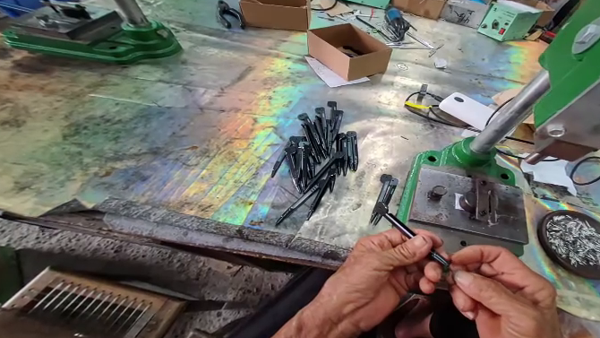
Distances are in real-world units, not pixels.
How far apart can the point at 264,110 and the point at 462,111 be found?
1.208 feet

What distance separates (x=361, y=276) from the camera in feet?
0.731

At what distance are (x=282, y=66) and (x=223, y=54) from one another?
127mm

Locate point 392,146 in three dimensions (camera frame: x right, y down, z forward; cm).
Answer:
(15.4, -4.9, 45.5)

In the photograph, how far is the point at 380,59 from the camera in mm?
542

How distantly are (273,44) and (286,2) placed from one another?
0.153 meters

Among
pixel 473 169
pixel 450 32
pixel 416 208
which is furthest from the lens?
pixel 450 32

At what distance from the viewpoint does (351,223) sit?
0.386 meters

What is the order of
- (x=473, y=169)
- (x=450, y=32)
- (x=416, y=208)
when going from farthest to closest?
(x=450, y=32) > (x=473, y=169) > (x=416, y=208)

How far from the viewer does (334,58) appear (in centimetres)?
54.1

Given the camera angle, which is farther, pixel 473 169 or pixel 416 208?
pixel 473 169

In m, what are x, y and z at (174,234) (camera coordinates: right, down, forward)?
(-0.140, 0.101, 0.403)

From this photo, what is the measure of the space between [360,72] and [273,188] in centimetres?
37.0

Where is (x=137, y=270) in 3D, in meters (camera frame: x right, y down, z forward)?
(-0.406, 0.348, 0.937)

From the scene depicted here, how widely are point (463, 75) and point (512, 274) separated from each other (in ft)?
1.934

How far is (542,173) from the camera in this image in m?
0.377

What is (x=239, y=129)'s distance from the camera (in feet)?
1.625

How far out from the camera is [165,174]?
45.4cm

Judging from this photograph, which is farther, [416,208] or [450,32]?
[450,32]

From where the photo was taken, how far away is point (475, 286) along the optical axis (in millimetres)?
193

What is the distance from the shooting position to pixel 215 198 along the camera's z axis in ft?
1.386

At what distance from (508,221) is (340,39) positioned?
0.599 m

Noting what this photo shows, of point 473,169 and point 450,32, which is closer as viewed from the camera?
point 473,169
